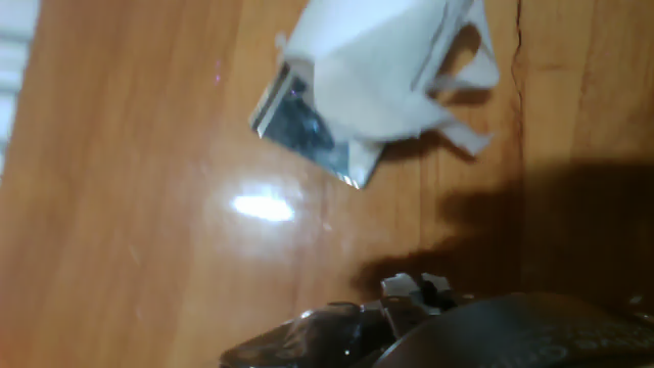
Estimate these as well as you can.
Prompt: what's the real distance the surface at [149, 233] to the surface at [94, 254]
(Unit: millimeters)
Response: Around 45 mm.

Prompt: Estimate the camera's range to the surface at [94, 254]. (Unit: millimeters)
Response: Around 359 mm.

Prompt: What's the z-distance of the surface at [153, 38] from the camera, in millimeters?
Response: Around 371 mm.

